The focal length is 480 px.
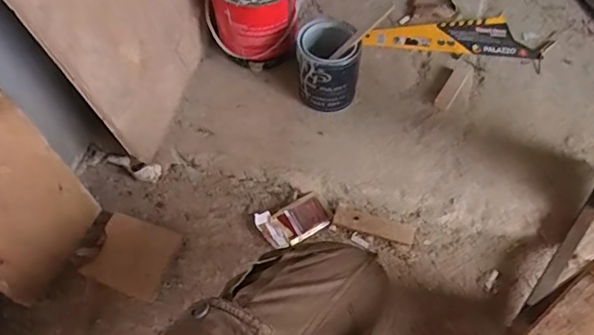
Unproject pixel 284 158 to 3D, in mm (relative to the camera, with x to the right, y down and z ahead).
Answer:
(-20, -15, 823)

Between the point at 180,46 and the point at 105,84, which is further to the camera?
the point at 180,46

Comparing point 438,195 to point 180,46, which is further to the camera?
point 180,46

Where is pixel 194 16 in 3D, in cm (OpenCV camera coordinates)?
(-18.8, -27.8, 91.5)

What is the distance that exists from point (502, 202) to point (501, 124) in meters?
0.162

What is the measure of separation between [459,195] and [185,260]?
1.517 ft

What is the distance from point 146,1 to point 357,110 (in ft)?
1.300

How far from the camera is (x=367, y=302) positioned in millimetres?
492

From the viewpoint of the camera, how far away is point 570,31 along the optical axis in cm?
99.3

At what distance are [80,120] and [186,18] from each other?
0.864 ft

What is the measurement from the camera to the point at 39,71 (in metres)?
0.685

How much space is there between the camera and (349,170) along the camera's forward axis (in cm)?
81.8

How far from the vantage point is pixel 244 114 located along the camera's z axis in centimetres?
88.2

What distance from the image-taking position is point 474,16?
3.258 feet

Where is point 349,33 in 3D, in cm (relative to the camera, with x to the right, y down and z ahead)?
(9.1, -22.9, 82.6)

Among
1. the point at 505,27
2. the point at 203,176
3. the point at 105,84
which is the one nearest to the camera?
the point at 105,84

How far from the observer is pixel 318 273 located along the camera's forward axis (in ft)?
1.645

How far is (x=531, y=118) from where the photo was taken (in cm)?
86.9

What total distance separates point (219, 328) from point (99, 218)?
454 millimetres

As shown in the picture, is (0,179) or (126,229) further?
(126,229)

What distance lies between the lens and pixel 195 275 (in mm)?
769

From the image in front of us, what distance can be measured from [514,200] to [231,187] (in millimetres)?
484

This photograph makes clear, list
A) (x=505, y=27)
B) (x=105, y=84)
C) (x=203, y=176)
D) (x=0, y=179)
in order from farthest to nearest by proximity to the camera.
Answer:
(x=505, y=27) → (x=203, y=176) → (x=105, y=84) → (x=0, y=179)
